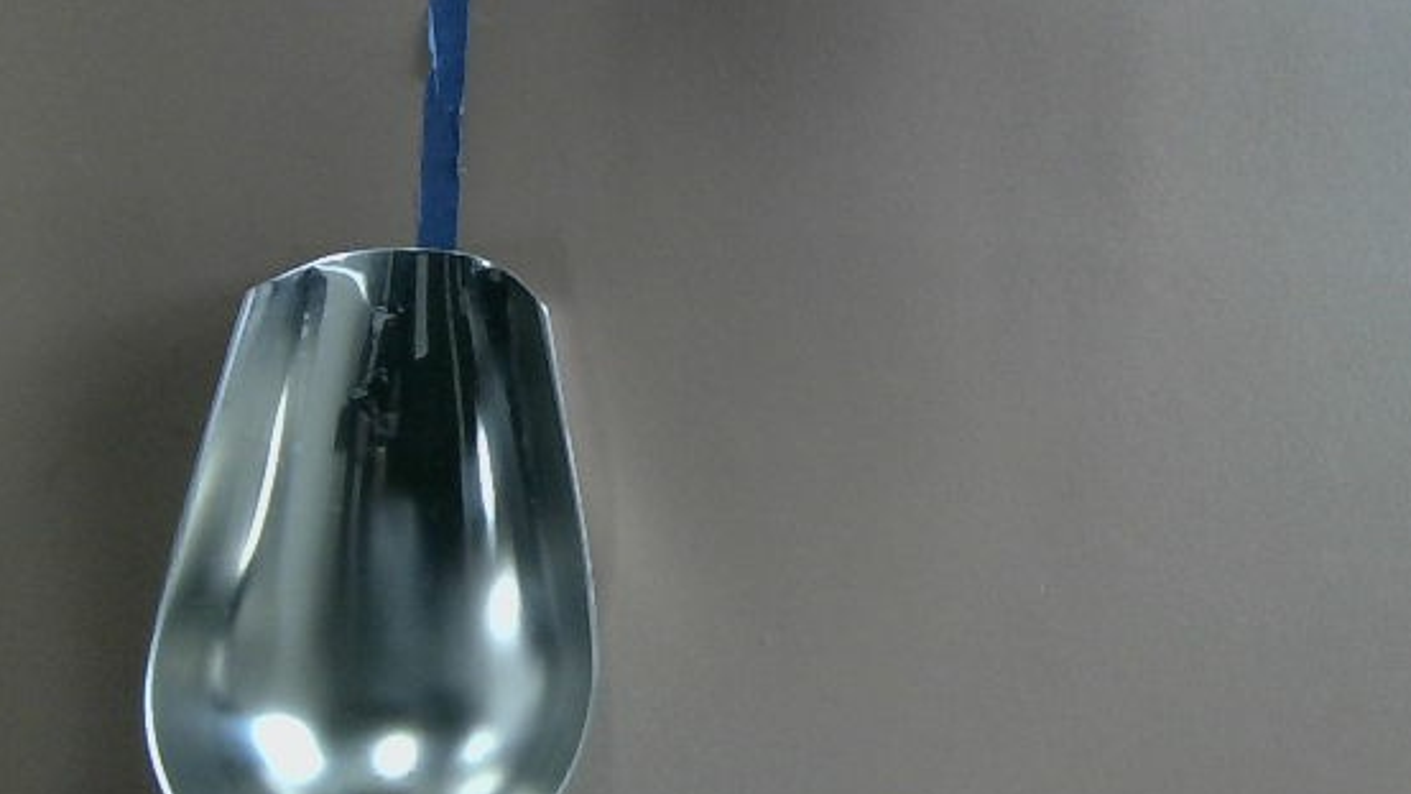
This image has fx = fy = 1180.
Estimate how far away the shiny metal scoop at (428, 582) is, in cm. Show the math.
Physical size ≈ 9.5 cm
Endpoints: (167, 582), (590, 582)
Apparent size = 590 - 167 = 423 px
Distance = focal length * physical size / apparent size = 1180 * 9.5 / 423 = 26.5 cm
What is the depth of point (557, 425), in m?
0.289
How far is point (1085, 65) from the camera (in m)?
0.311
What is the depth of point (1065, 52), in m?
0.310
